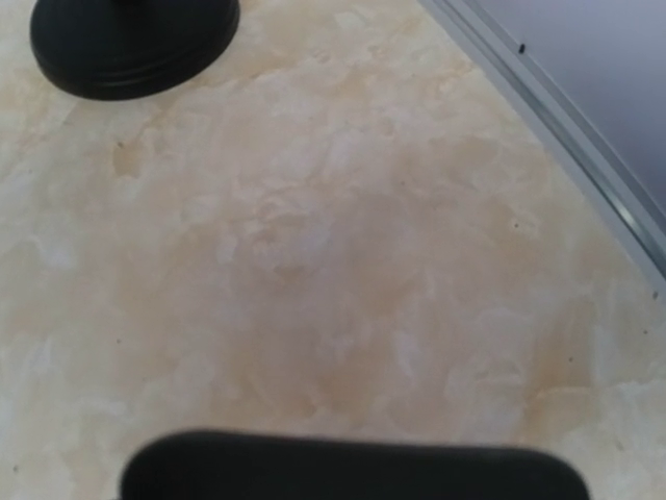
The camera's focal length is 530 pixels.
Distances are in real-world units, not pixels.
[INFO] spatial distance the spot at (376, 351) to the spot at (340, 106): 117 mm.
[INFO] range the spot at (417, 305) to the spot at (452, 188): 58 mm.
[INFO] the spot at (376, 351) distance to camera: 198 mm.
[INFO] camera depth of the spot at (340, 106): 246 mm.
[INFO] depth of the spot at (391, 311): 205 mm.
